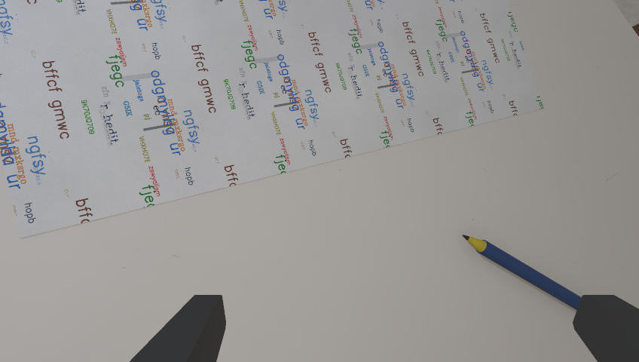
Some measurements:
**What vertical jog, in the end effector's frame, puts the fingertips in line with pixel (105, 182)?**
A correction of 5 millimetres up.

**If the hand keeps moving straight where it points, how far until the fingertips are level with the pen?**
97 millimetres ahead.

**How far forward, along the gripper's axis, is pixel (207, 187) from the tips of the jaws?**
Roughly 79 millimetres ahead of the tips.

**gripper to the pen: go left or go right?**
Pretty sure it's right.

**How far are the fingers' ends from pixel (26, 197)?**
Pixel (26, 197) is 150 millimetres away.

**Identify whether pixel (105, 182) is left or right of the gripper in the image.**
Left!

**left/right distance from the fingertips to pixel (207, 187)**
73 millimetres left, approximately.

